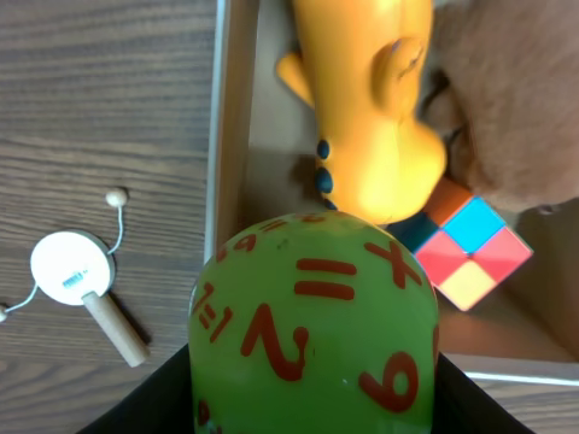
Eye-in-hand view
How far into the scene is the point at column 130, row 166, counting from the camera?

24.8 centimetres.

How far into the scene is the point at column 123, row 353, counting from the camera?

27.1 centimetres.

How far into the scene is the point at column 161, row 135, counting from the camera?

24.2 centimetres.

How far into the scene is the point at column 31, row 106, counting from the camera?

23.9 centimetres.

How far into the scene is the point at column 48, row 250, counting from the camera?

25.8 centimetres.

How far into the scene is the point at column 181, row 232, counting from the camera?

26.0 centimetres.

